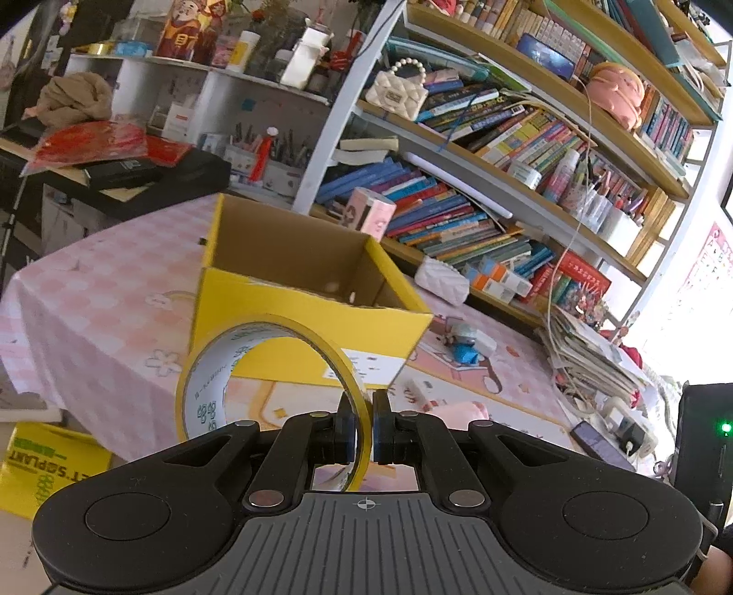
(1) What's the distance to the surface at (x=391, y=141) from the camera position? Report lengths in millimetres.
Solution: 746 millimetres
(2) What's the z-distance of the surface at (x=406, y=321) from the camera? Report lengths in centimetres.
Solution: 35.6 centimetres
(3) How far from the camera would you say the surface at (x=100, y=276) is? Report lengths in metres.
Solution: 0.337 metres
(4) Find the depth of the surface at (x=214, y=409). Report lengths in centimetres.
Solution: 14.1 centimetres
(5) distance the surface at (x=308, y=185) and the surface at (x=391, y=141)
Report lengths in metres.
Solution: 0.227 metres
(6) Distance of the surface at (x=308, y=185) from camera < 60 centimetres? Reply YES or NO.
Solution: NO
